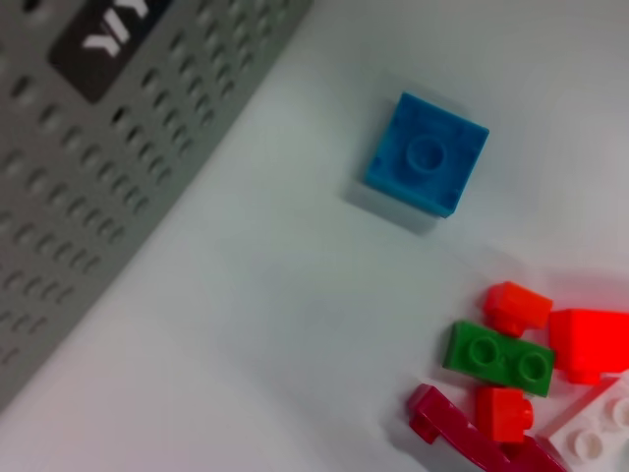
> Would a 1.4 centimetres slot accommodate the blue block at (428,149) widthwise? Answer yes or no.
No
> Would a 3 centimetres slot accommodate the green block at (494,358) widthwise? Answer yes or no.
Yes
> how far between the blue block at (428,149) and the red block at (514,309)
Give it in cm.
Straight line: 5.9 centimetres.
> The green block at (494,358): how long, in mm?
Around 33 millimetres long.
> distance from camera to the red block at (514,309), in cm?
Somewhere near 18.8 centimetres.
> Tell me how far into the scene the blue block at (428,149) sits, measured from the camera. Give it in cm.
About 20.1 centimetres.
